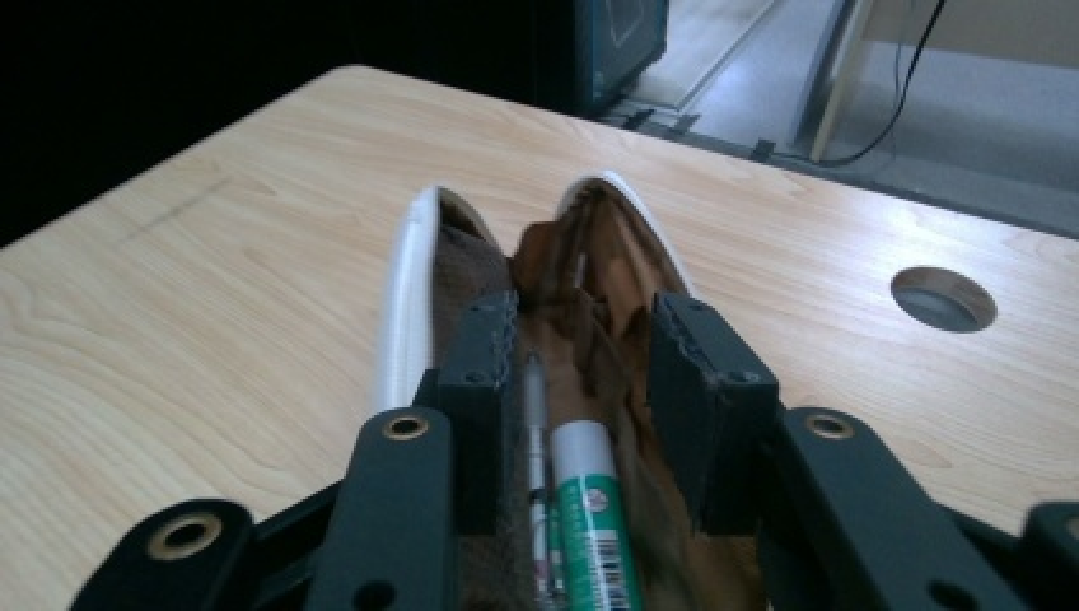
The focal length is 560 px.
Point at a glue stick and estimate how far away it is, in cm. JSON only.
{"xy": [601, 574], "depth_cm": 18.0}
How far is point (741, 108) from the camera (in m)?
1.714
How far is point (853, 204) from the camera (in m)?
0.356
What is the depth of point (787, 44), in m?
2.000
